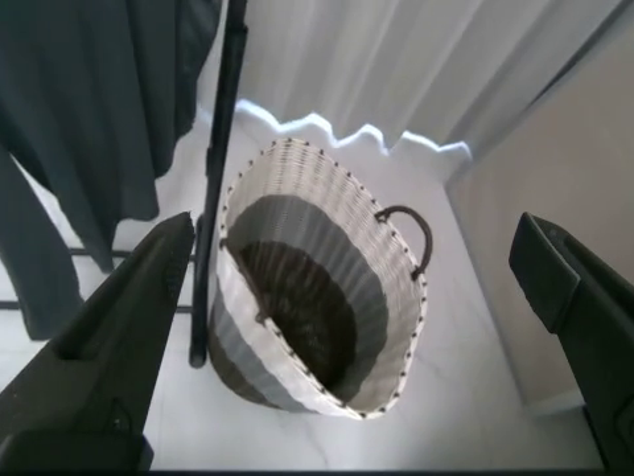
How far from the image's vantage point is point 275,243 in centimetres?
106.6

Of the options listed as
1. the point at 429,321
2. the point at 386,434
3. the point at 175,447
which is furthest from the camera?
the point at 429,321

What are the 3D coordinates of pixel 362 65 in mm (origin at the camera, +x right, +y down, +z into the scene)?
(138, -524, 1290)

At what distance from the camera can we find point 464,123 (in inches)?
63.03

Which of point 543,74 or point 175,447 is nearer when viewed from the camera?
point 175,447

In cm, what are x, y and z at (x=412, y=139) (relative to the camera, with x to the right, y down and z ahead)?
(37.0, -38.1, 164.5)

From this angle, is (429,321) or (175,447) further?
(429,321)

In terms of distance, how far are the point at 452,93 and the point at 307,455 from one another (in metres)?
1.201

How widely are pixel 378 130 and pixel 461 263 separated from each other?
1.843 ft

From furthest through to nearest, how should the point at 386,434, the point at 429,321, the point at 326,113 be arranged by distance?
the point at 326,113 → the point at 429,321 → the point at 386,434

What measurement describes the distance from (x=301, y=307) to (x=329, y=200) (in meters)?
0.349

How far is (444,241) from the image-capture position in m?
1.453

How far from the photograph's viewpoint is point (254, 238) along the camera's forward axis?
3.326ft

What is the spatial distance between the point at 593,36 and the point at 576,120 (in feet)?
1.059

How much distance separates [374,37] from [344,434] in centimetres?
105.9

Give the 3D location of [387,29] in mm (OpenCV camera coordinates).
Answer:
(195, -576, 1170)

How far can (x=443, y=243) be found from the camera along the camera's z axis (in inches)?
56.97

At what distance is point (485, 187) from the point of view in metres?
1.431

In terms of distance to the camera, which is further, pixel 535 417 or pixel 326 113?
pixel 326 113

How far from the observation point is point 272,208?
978 millimetres

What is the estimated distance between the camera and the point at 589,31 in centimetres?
124.7

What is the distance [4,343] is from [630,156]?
4.931 ft

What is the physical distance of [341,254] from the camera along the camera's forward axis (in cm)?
98.4
